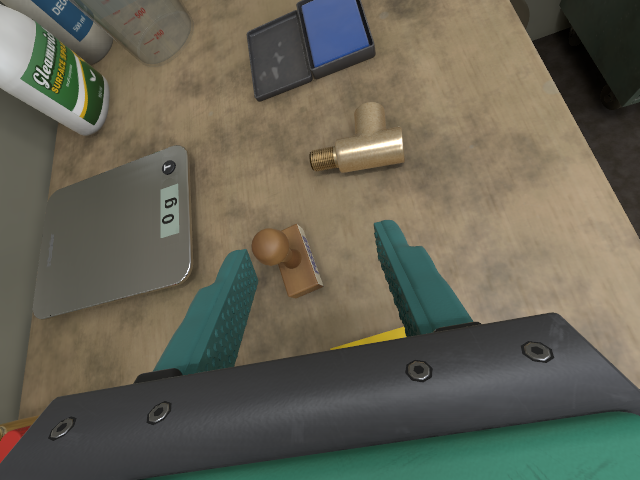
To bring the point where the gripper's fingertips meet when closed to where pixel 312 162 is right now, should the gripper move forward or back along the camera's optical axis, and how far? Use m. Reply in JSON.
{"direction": "forward", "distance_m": 0.142}

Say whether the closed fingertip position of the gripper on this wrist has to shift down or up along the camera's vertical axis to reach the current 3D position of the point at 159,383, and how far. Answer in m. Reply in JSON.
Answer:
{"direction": "down", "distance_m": 0.025}

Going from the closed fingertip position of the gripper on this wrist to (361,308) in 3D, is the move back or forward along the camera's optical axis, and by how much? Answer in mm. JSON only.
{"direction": "forward", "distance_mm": 115}

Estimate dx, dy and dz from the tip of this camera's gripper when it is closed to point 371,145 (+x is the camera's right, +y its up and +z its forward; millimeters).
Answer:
(49, 90, 120)

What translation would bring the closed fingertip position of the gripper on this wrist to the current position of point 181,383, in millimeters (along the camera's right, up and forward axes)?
(-26, -24, -87)

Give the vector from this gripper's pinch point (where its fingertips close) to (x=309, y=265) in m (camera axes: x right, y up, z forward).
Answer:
(-0.006, -0.016, 0.118)

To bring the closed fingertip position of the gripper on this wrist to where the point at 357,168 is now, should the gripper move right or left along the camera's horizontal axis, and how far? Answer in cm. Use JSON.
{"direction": "right", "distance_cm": 3.8}

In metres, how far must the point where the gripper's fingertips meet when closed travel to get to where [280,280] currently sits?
0.152

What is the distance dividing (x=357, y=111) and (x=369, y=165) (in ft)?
0.182

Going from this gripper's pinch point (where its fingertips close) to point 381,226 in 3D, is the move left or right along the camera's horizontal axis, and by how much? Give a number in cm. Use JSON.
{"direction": "right", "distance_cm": 3.1}

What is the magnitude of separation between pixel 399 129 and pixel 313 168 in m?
0.086

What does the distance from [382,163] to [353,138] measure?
0.035m

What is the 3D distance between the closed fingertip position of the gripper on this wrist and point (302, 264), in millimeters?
121

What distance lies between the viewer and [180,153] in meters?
0.358

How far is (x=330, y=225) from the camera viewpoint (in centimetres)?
29.7

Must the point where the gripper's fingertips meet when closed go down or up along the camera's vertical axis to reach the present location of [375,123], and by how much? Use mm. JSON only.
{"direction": "up", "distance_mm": 112}

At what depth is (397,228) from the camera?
13.4 cm

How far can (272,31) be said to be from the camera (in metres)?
0.390

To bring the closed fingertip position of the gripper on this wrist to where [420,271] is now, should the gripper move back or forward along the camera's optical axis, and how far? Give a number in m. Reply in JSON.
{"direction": "back", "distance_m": 0.050}

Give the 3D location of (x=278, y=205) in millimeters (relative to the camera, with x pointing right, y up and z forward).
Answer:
(-43, 36, 321)
